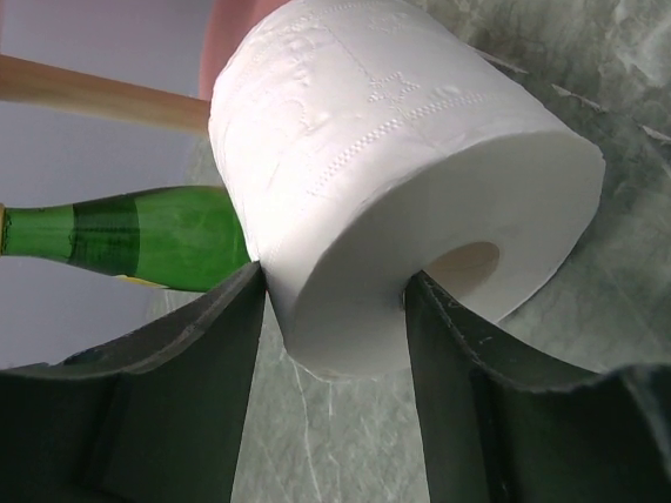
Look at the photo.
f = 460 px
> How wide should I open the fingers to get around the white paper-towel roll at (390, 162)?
0.094 m.
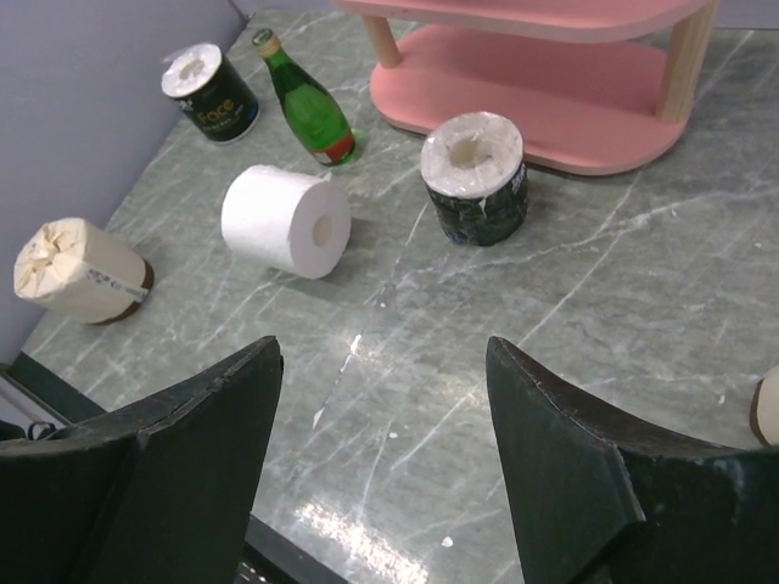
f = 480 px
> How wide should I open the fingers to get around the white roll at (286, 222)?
0.104 m.
